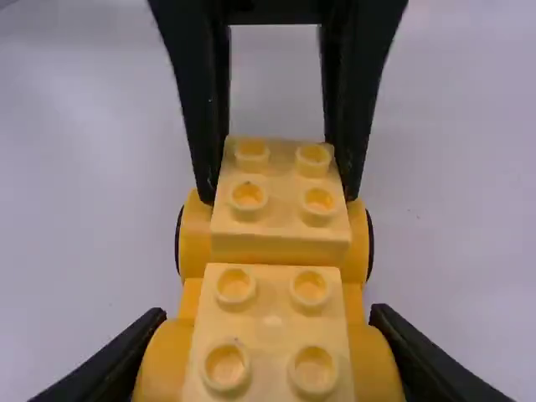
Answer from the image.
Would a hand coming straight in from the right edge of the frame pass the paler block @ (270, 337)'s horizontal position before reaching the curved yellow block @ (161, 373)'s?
yes
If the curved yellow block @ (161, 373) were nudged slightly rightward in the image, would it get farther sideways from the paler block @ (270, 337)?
no
